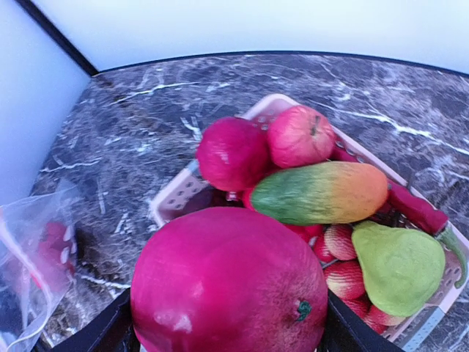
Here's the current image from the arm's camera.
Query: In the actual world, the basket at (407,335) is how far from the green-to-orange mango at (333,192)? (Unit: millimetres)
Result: approximately 152 mm
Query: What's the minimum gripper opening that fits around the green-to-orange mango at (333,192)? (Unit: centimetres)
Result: approximately 4.7 cm
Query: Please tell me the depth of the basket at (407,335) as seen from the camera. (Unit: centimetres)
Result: approximately 14.9 cm
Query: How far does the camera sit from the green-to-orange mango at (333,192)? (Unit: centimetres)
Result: approximately 17.4 cm
